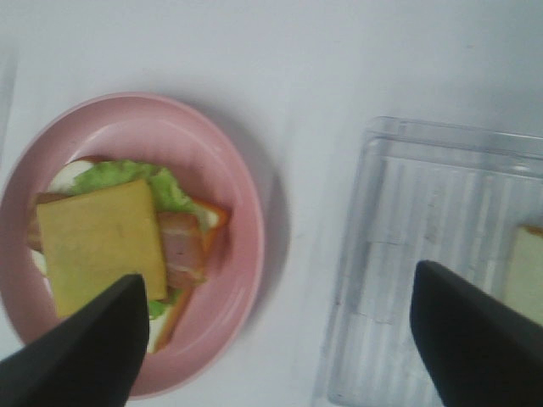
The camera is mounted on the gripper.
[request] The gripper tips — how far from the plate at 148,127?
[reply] It measures 21.9 cm.
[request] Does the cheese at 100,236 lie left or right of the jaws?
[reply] The cheese at 100,236? left.
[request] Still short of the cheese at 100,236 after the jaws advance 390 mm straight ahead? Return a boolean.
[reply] false
